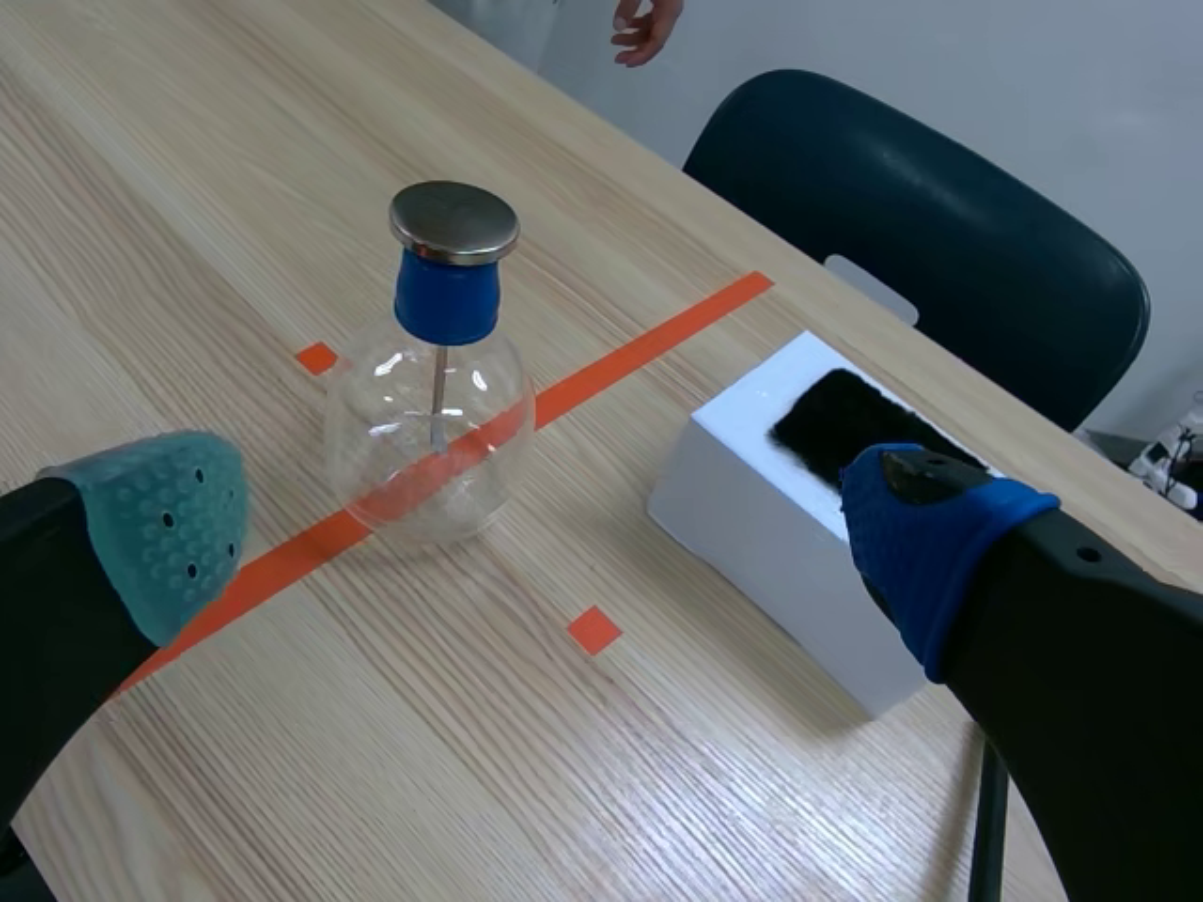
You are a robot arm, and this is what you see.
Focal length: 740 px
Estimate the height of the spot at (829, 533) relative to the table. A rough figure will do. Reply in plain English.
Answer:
It's 8 cm up.
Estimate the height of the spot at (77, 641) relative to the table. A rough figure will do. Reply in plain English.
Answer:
Its height is 22 cm.
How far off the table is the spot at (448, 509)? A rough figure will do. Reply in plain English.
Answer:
It's 4 cm up.
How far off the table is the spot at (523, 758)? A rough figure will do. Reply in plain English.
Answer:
Its height is 0 cm.
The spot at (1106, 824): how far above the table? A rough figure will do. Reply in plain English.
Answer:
Its height is 25 cm.
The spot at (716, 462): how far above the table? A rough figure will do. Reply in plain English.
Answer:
Its height is 7 cm.
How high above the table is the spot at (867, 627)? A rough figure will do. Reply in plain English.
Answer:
It's 5 cm up.
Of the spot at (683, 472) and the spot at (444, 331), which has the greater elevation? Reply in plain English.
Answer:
The spot at (444, 331) is higher.
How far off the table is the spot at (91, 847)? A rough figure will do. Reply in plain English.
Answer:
It's 0 cm up.
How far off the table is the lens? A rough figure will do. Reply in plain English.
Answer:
It's 31 cm up.
